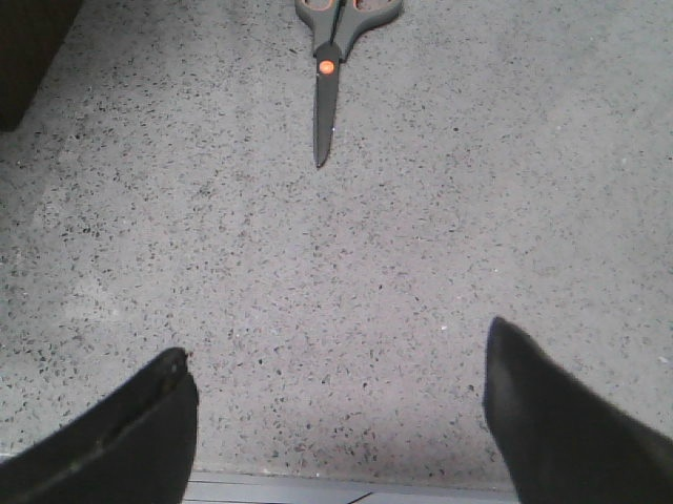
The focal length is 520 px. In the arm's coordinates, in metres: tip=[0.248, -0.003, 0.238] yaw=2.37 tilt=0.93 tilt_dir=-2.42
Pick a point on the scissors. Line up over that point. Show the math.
Scissors: pixel (338, 23)
Going straight down, the gripper lands at: (317, 476)
Offset right in the picture: about 0.013 m
Offset up in the picture: about 0.298 m
Picture right, in the arm's axes = (cos(yaw), sin(yaw)) = (cos(2.37), sin(2.37)) = (-0.717, 0.697)
Picture up, in the arm's axes = (-sin(yaw), cos(yaw)) = (-0.697, -0.717)
Move = offset right * picture right + offset up * picture up = 0.013 * (-0.717, 0.697) + 0.298 * (-0.697, -0.717) = (-0.217, -0.205) m
Target = tip + move = (0.248, -0.003) + (-0.217, -0.205) = (0.031, -0.208) m
Length of the move = sqrt((-0.217)^2 + (-0.205)^2) = 0.299 m
Lined up to begin with (within 0.02 m)? 0.299 >= 0.02, so no
